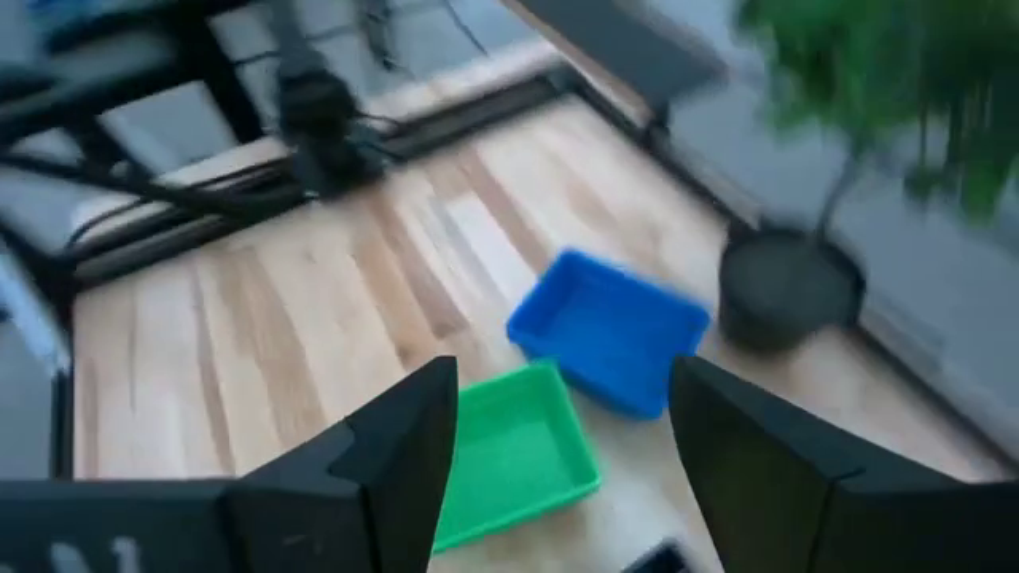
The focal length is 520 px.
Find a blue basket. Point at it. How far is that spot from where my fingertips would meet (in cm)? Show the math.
Where the fingertips would meet: pixel (562, 376), depth ≈ 10.9 cm
Blue basket: pixel (599, 320), depth ≈ 54.2 cm
Forward = object depth - fingertip depth = 54.2 - 10.9 = 43.3 cm
Right of the fingertips ≈ 8.1 cm
Down from the fingertips ≈ 1.5 cm
Distance = √(forward² + right² + down²) = √(43.3² + 8.1² + 1.5²) = 44.1 cm
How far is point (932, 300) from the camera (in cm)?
52.0
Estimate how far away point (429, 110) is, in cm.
79.2
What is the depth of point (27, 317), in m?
0.584
